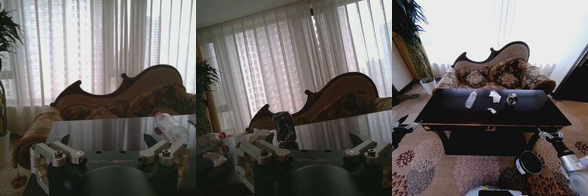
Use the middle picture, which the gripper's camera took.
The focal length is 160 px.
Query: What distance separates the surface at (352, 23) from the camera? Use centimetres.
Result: Roughly 237.4 cm from the viewpoint.
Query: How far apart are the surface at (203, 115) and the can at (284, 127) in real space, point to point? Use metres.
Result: About 2.018 m, straight-line.
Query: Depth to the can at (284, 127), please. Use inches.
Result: Its depth is about 19.5 in.
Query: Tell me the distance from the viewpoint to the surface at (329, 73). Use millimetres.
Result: It's roughly 2462 mm from the lens.
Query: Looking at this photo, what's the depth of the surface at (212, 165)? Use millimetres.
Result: It's about 432 mm away.
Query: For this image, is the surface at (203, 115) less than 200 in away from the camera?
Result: Yes
